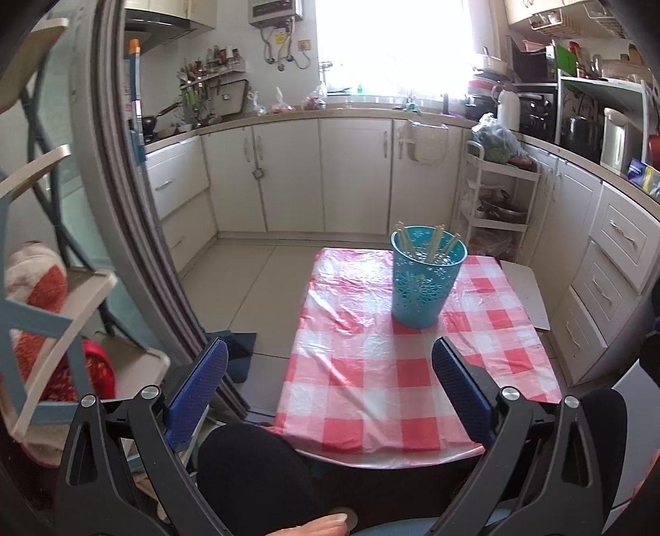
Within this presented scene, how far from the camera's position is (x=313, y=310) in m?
0.503

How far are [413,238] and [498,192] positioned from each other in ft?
3.299

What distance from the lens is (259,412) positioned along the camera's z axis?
0.712 meters

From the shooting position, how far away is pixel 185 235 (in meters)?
1.269

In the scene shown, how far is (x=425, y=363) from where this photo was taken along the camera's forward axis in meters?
0.387

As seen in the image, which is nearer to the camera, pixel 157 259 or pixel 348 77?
pixel 157 259

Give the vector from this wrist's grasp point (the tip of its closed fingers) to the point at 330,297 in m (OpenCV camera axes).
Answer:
(0.005, 0.029, 0.403)

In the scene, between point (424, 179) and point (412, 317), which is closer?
point (412, 317)

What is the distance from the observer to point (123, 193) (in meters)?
0.273

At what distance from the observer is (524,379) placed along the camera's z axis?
1.039ft

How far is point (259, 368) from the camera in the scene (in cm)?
86.0

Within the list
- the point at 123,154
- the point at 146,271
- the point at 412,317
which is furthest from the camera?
the point at 412,317

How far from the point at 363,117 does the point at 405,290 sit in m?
1.023

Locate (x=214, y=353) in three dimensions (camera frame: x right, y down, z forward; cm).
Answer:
(-5.0, 3.7, 9.9)

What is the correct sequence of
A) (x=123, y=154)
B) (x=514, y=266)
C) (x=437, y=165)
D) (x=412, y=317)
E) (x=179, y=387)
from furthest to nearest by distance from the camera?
(x=437, y=165) > (x=514, y=266) > (x=412, y=317) > (x=123, y=154) > (x=179, y=387)

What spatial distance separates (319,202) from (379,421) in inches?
48.90

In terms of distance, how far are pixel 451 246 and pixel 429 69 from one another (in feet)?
5.448

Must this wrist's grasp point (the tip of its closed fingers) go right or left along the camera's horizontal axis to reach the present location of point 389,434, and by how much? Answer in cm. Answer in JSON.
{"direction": "right", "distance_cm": 8.5}

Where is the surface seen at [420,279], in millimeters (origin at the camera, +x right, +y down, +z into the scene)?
(146, 19, 381)

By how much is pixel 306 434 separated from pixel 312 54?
1960 mm

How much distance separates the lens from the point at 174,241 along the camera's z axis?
1.179 m

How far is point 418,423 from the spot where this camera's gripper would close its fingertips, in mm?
283

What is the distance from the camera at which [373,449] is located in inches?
10.73

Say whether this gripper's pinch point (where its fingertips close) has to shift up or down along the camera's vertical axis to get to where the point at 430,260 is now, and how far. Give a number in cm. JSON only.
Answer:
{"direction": "up", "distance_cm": 4.8}

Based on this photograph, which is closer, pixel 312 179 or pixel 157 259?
pixel 157 259

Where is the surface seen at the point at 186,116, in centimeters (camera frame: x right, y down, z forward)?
(-107.5, -114.4, 145.2)

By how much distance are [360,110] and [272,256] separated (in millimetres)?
938
